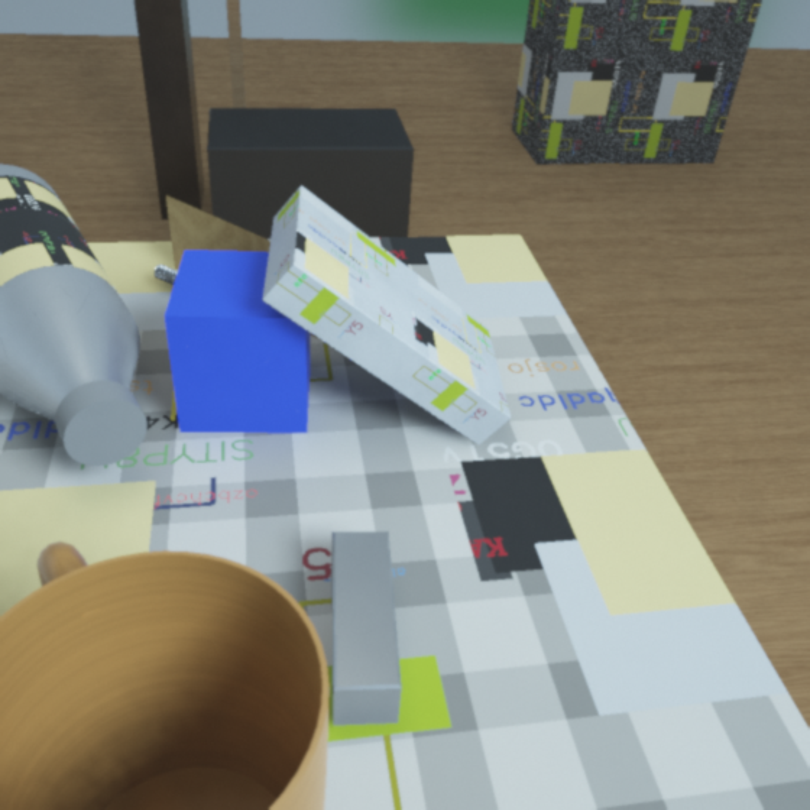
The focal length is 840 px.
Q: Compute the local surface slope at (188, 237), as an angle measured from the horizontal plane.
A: 90°
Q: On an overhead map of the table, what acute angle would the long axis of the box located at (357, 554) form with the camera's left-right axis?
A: 86°
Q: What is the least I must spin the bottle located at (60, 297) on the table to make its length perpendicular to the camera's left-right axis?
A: 34°
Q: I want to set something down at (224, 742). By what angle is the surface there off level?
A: 83°
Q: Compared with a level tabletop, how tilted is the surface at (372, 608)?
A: 0°
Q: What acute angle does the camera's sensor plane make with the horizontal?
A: 52°
